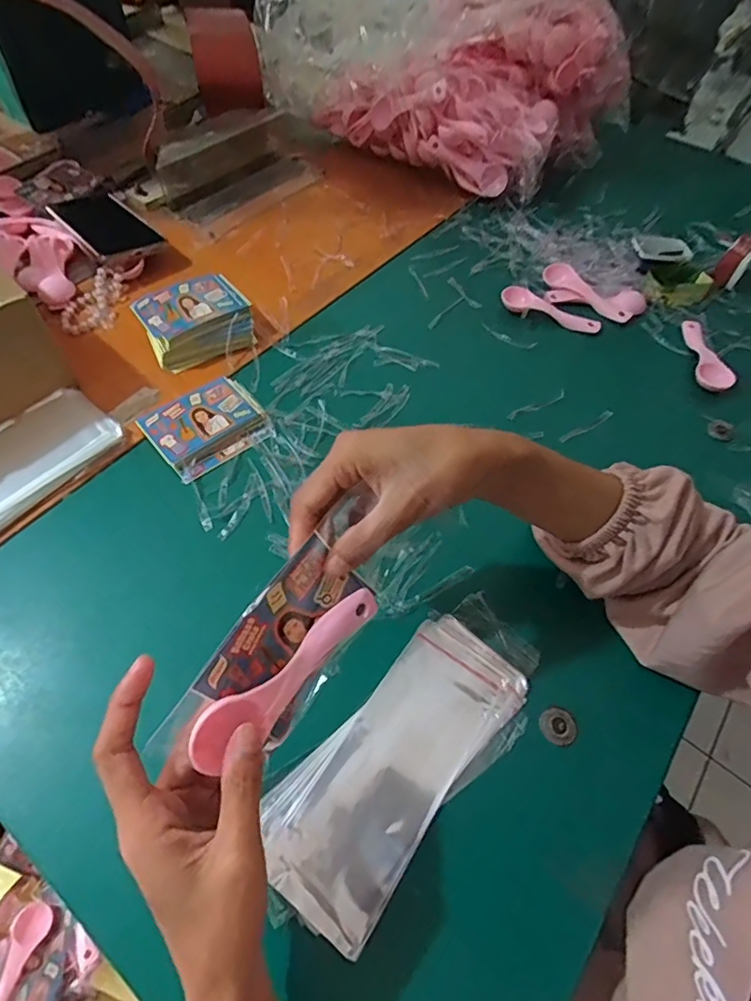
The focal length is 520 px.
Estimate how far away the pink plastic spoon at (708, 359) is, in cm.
53.8
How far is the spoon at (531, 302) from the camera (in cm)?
58.3
